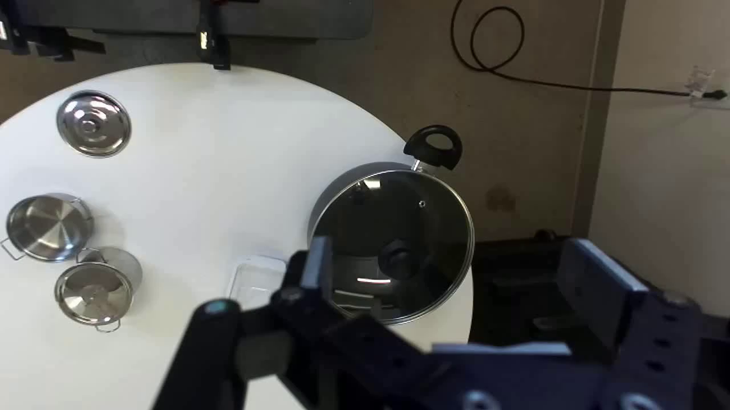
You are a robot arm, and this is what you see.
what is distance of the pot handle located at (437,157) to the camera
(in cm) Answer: 58.1
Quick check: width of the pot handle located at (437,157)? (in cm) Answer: 7.3
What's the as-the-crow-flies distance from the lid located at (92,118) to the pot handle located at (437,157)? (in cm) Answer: 48.4
